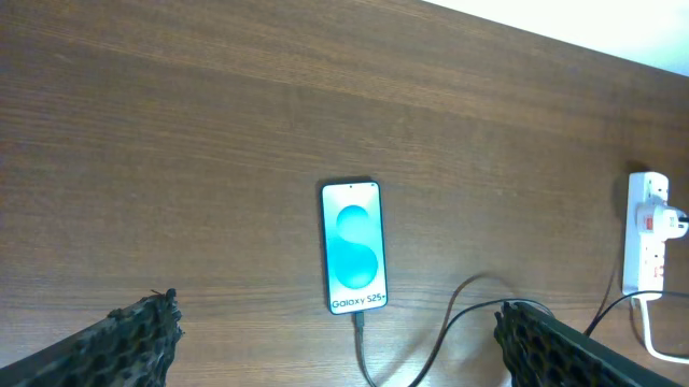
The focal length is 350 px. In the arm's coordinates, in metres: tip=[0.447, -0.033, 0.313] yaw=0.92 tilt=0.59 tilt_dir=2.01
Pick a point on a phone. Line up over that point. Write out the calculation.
Phone: at (350, 199)
Going straight down, the gripper lands at: (260, 239)
Gap right in the image ≈ 0.104 m
Gap up in the image ≈ 0.049 m
Image right, in the arm's axes = (cos(yaw), sin(yaw)) = (cos(0.92), sin(0.92)) = (0.606, 0.796)
Image up, in the arm's axes = (-sin(yaw), cos(yaw)) = (-0.796, 0.606)
Move = gap right × image right + gap up × image up = 0.104 × (0.606, 0.796) + 0.049 × (-0.796, 0.606) = (0.024, 0.112) m
New position = tip + move = (0.447, -0.033) + (0.024, 0.112) = (0.471, 0.079) m
Distance to move = √(0.024² + 0.112²) = 0.115 m
Lined up to begin with (within 0.02 m)? 0.115 ≥ 0.02, so no
